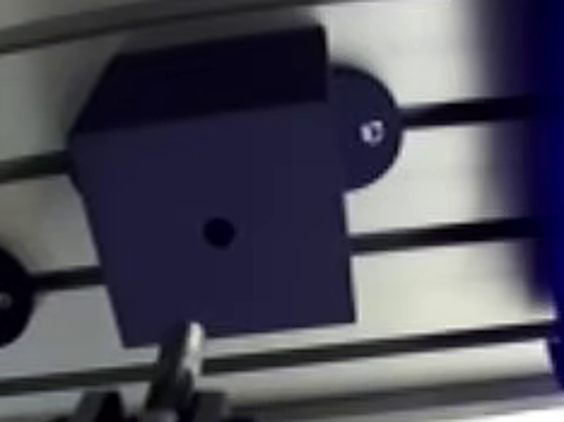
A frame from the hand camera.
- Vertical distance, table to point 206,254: 0.067 meters
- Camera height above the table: 0.305 meters
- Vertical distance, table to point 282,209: 0.067 meters
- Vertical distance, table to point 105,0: 0.000 meters
